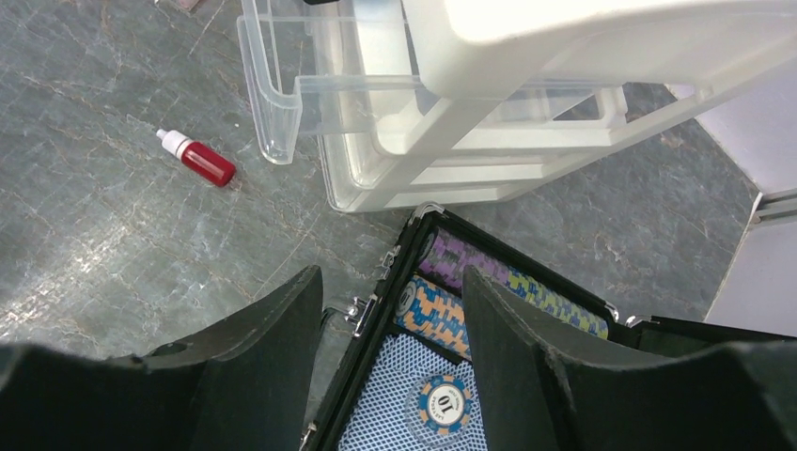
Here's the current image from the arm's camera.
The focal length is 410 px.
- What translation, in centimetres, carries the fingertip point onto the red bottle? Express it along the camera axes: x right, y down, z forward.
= (-14.7, -7.1, 14.4)
